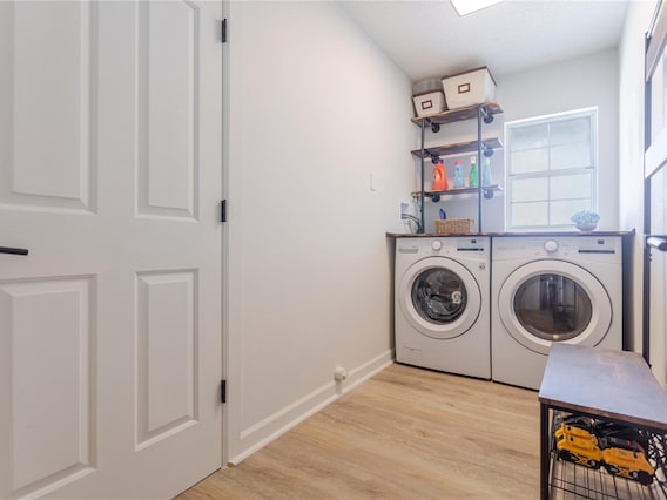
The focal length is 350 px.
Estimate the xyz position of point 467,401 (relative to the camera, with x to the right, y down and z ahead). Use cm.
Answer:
(78, 88, 203)

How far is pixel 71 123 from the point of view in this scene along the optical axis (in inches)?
39.6

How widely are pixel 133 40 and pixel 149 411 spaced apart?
1.22 meters

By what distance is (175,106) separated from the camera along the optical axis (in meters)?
1.27

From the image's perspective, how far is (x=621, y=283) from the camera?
1980 millimetres

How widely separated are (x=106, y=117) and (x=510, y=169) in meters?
3.02

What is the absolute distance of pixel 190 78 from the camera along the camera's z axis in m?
1.32

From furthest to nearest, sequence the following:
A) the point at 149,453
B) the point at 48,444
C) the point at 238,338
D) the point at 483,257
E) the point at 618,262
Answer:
1. the point at 483,257
2. the point at 618,262
3. the point at 238,338
4. the point at 149,453
5. the point at 48,444

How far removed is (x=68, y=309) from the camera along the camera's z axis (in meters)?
1.00

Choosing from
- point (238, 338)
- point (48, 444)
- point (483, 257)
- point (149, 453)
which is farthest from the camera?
point (483, 257)

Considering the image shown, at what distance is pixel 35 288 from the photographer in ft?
3.10

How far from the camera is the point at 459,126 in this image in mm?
3129

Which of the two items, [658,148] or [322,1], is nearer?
[658,148]

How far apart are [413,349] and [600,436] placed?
1.50 meters

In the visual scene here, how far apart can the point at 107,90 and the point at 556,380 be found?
5.55ft

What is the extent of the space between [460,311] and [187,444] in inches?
74.5

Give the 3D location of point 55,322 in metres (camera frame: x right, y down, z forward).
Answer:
(-0.77, 0.20, 0.98)

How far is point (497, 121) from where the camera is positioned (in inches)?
118

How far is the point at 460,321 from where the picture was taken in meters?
2.43

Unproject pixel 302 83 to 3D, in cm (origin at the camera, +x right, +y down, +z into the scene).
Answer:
(-16, -88, 186)

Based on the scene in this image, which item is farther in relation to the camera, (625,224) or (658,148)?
(625,224)

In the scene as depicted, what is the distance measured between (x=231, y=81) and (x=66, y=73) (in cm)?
59
